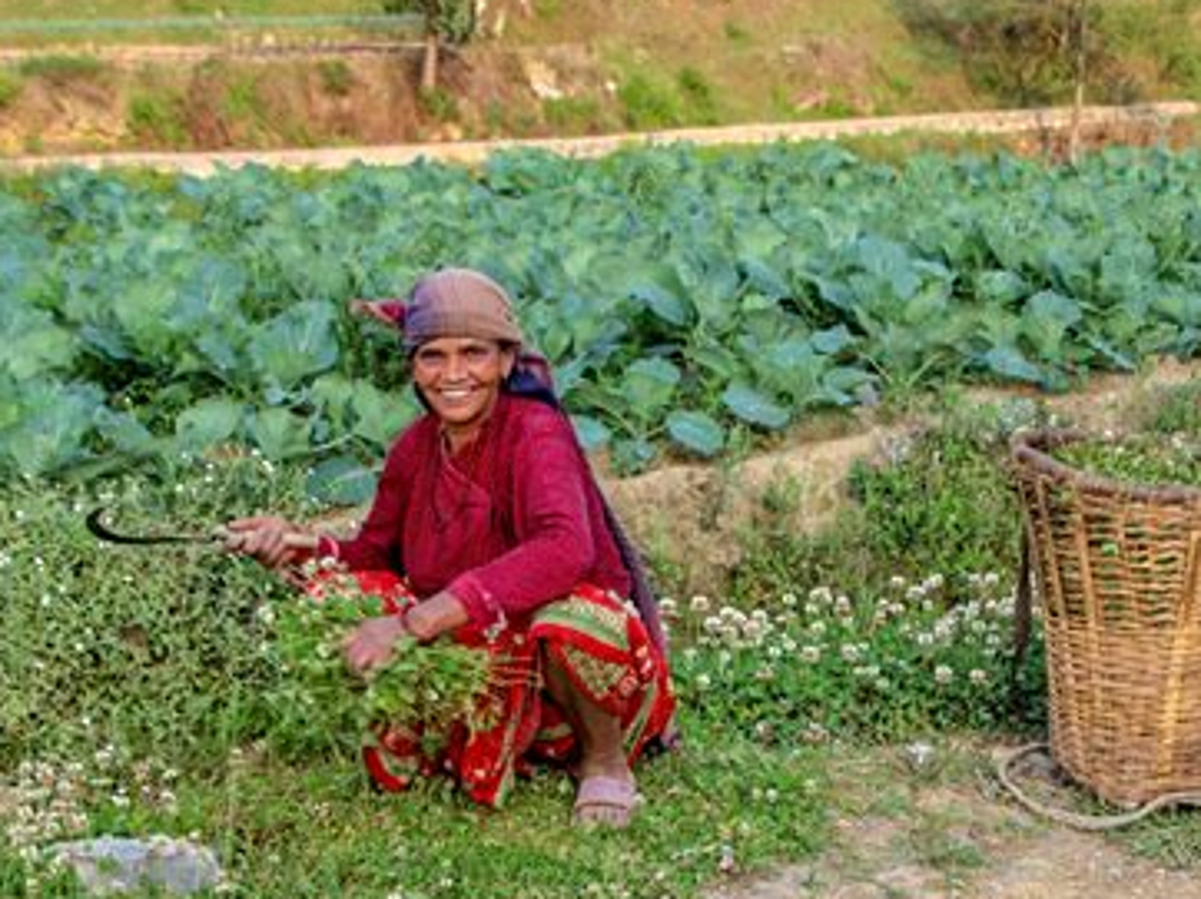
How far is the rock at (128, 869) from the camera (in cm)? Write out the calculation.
Edges: (56, 857), (218, 862)
True size ≈ 31.0 cm
Apparent size = √((218 - 56)² + (862 - 857)²) = 162 px
Focal length ≈ 1720 px
Depth = focal length · true size / apparent size = 1720 · 31.0 / 162 = 329.1 cm
